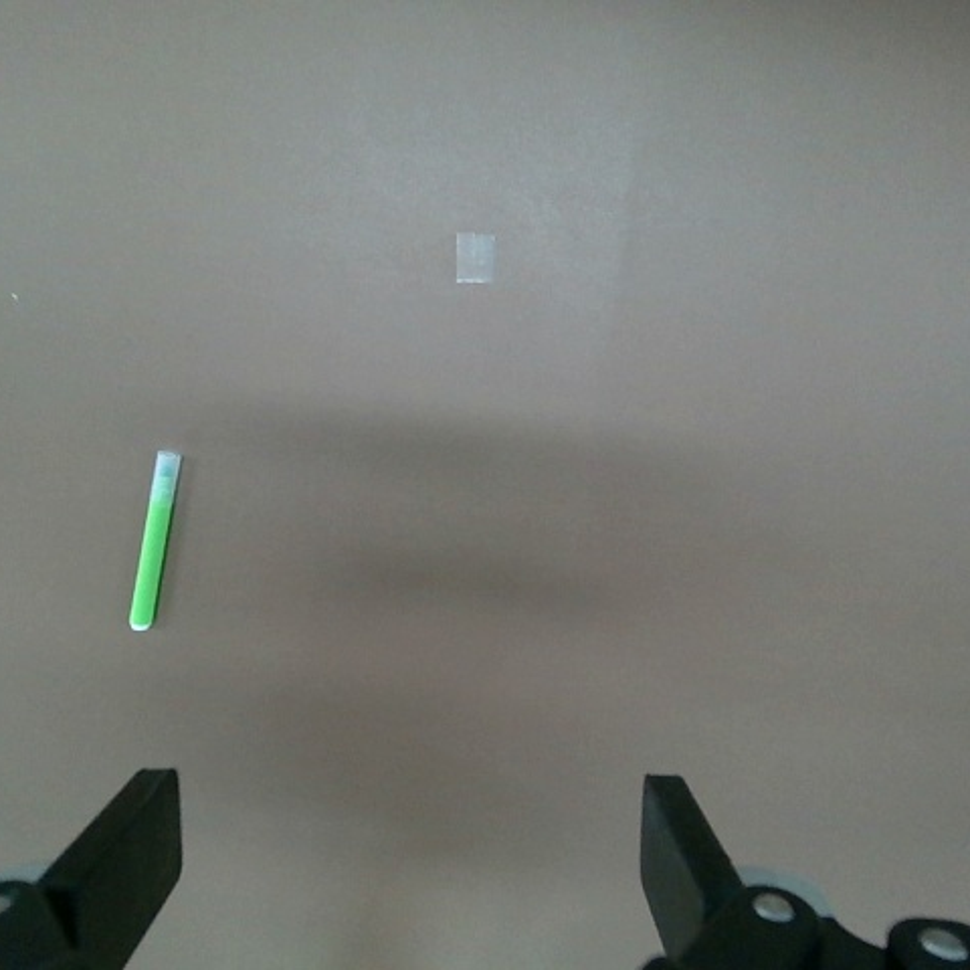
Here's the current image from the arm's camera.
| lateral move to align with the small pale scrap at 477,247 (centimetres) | right: 1.9 |
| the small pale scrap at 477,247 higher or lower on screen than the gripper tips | higher |
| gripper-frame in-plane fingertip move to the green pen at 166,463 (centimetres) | left: 19.3; up: 5.0 |
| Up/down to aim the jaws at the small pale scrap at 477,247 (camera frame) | up |
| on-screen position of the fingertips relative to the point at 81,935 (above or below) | above |
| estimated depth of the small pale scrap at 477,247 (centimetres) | 49.5 |
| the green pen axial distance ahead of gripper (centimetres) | 37.5 |
